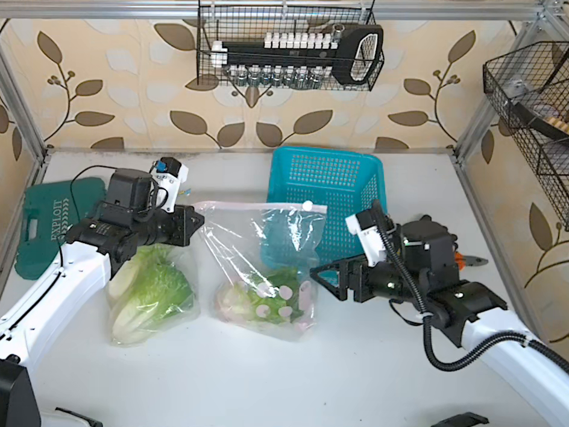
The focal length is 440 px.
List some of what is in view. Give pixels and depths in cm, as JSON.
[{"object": "clear blue-zip zipper bag", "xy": [167, 306], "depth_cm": 85.0}, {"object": "dark tool in right basket", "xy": [521, 112], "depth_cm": 77.3}, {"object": "socket set black holder", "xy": [352, 53], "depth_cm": 84.9}]
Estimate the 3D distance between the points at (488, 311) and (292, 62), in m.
0.545
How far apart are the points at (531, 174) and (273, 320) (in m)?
0.517
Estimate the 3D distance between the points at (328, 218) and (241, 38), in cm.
46.8
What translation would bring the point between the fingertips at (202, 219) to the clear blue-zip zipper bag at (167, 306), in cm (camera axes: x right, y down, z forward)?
-6.9, 16.8, 2.2
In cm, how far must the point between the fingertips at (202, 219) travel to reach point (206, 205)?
2.6
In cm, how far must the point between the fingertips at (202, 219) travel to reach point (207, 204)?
2.9
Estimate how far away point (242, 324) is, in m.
0.855
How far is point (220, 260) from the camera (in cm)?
82.0
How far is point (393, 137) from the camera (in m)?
1.237
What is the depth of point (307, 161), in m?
1.103
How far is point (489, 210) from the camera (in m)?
1.153
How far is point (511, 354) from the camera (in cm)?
50.7
